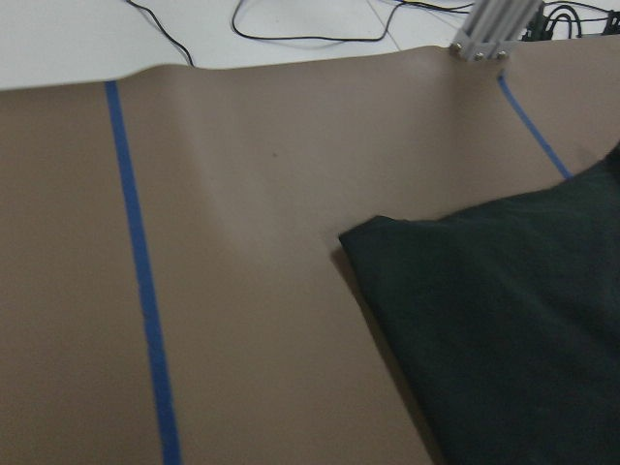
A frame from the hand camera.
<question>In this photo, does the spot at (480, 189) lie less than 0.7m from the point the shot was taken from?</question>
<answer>yes</answer>
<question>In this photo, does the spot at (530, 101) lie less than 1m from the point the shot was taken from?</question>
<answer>yes</answer>
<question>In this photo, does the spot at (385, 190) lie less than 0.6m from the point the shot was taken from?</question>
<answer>yes</answer>
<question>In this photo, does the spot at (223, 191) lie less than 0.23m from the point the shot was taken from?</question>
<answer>no</answer>
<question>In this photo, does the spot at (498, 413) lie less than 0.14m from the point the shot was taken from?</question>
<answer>no</answer>
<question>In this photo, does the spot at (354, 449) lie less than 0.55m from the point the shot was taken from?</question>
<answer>yes</answer>
